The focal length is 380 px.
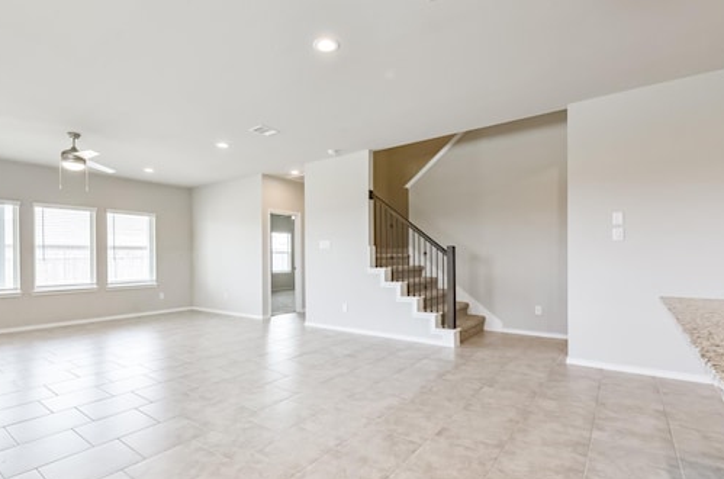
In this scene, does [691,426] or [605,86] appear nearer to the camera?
[691,426]

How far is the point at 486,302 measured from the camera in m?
6.04

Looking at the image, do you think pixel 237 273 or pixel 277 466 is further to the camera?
pixel 237 273

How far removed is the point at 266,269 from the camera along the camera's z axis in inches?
291

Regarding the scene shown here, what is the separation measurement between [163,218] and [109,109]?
4.48 m

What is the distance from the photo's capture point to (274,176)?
7.63 m

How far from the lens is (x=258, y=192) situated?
7356 mm

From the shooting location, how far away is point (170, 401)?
3114 millimetres

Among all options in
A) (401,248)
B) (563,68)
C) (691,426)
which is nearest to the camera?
(691,426)

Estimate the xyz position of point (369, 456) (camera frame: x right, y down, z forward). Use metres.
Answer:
(0.04, 1.34, 2.30)

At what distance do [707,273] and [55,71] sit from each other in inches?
231

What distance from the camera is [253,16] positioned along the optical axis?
2.56 meters

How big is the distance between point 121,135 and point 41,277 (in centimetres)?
341

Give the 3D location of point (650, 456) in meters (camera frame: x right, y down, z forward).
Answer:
(1.73, 1.31, 2.30)

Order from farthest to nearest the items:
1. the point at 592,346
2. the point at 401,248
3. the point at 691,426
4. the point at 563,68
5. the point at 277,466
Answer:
the point at 401,248 → the point at 592,346 → the point at 563,68 → the point at 691,426 → the point at 277,466

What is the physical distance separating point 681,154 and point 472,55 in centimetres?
222

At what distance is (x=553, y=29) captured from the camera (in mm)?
2803

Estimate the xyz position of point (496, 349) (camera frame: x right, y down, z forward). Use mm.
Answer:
(1674, 1381, 4796)

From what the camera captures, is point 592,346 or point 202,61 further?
point 592,346

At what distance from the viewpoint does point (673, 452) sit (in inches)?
92.6

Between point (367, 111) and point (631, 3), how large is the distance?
2343 mm

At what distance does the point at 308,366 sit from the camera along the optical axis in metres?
4.09

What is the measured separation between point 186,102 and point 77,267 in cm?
489
